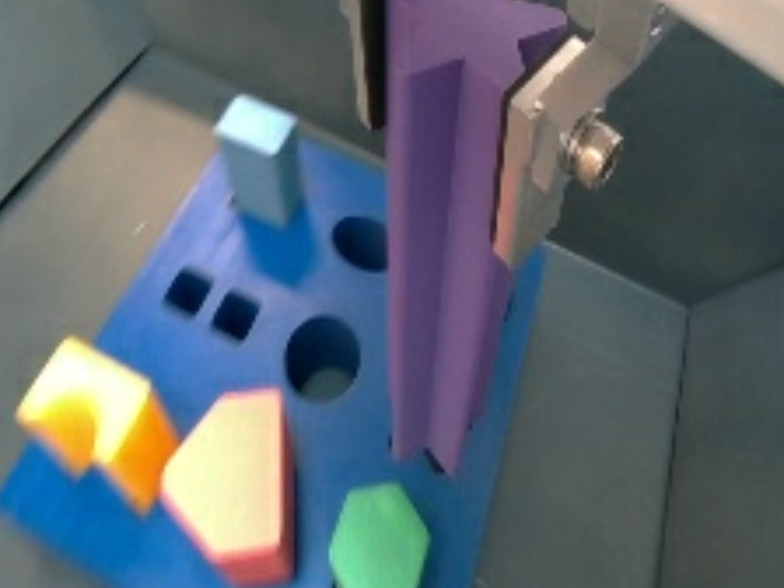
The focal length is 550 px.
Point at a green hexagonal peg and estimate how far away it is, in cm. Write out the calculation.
Pixel: (379, 544)
Edges: (329, 553), (421, 574)
Apparent size = √((421 - 329)² + (574 - 553)²) = 94 px
Physical size ≈ 3.7 cm
Depth = focal length × physical size / apparent size = 550 × 3.7 / 94 = 21.6 cm
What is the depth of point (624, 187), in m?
0.384
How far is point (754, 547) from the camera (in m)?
0.287
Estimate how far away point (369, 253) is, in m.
0.381
